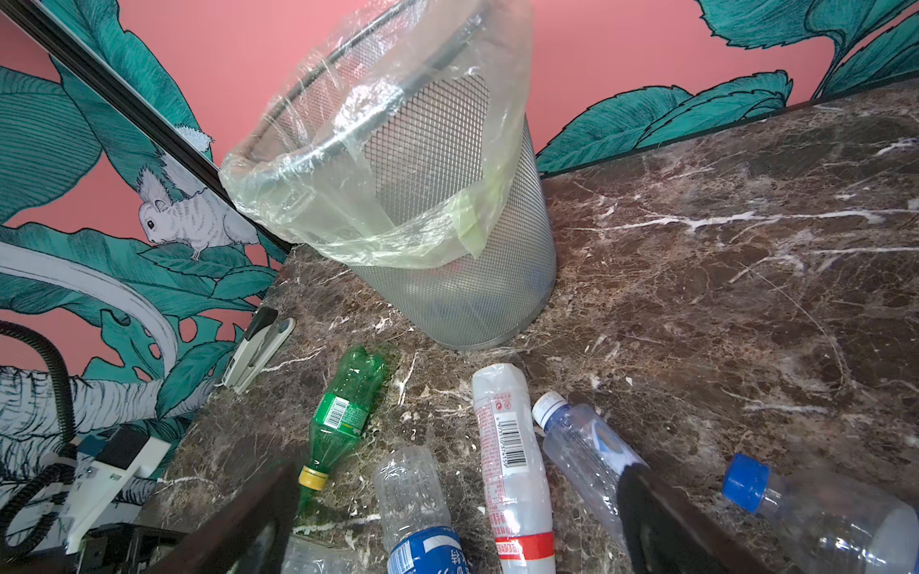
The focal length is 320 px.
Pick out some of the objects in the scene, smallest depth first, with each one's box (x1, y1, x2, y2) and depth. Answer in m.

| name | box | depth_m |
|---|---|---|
| clear plastic bag | [220, 0, 532, 269] | 0.191 |
| metal mesh trash can | [247, 0, 556, 351] | 0.200 |
| clear plastic bottle | [532, 391, 647, 554] | 0.245 |
| white bottle | [472, 364, 555, 574] | 0.255 |
| clear plastic bottle | [375, 446, 469, 574] | 0.263 |
| green plastic bottle | [299, 346, 387, 510] | 0.378 |
| white stapler | [220, 305, 295, 394] | 0.592 |

